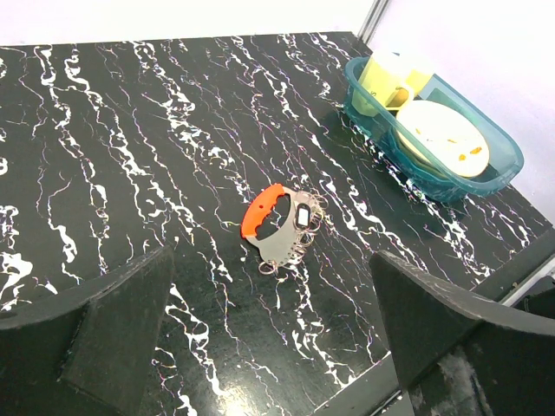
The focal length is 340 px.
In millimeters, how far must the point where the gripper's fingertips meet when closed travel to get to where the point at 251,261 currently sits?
309

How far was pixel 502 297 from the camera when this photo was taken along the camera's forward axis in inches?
21.32

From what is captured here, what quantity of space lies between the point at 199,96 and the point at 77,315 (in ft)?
1.936

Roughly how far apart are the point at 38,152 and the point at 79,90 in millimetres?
144

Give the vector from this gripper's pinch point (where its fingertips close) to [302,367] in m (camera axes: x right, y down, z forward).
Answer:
(0.029, 0.163, 0.242)

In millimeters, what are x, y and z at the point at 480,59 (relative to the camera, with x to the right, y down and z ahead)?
(457, -344, 756)

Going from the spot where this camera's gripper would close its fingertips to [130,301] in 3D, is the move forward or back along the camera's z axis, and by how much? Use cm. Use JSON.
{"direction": "back", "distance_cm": 3.9}

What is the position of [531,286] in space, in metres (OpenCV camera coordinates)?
(0.432, 0.129, 0.572)

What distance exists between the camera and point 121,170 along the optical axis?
0.477m

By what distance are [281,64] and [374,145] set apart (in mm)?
279

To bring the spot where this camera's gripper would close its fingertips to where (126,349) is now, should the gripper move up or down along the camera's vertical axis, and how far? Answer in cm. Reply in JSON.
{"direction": "down", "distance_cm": 2.5}

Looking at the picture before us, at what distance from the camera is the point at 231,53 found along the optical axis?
721 mm

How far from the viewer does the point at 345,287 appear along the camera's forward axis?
469mm

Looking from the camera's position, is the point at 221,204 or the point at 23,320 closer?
the point at 23,320

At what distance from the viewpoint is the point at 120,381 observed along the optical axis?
0.105 meters

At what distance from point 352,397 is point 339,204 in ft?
0.920

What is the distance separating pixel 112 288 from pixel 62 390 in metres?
0.028

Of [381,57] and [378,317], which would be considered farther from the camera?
[381,57]

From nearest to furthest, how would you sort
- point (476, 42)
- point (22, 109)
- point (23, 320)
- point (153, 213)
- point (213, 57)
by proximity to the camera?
point (23, 320) → point (153, 213) → point (22, 109) → point (213, 57) → point (476, 42)

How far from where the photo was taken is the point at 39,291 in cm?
36.1

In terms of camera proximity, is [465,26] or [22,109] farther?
[465,26]

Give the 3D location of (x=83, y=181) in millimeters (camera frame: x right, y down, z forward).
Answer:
(-262, -40, 450)

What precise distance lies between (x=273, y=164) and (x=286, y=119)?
12.6 cm

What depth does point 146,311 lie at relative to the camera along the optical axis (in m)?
0.124

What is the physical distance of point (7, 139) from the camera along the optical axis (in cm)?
45.5

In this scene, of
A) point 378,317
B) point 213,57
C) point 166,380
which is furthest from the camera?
point 213,57

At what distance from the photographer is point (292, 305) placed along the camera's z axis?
432mm
